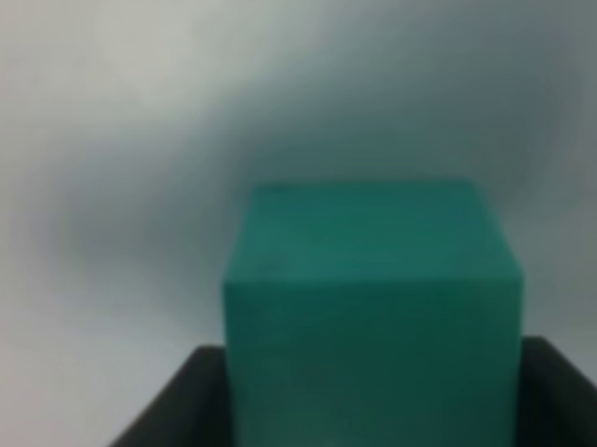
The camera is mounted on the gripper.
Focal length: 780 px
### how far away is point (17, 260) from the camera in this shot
roughly 145 mm

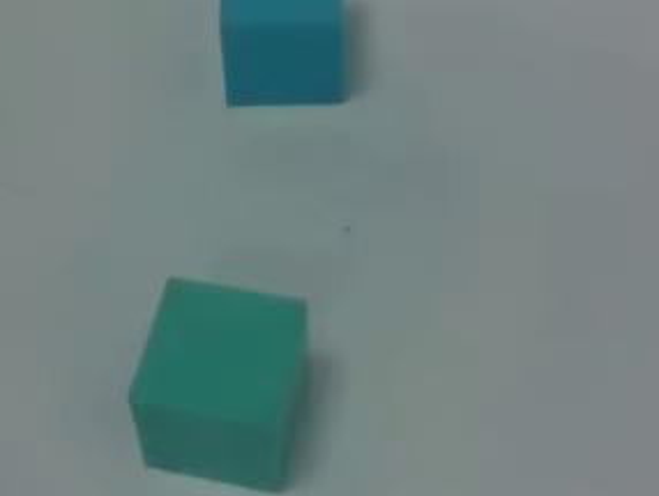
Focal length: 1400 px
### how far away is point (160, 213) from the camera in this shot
roughly 454 mm

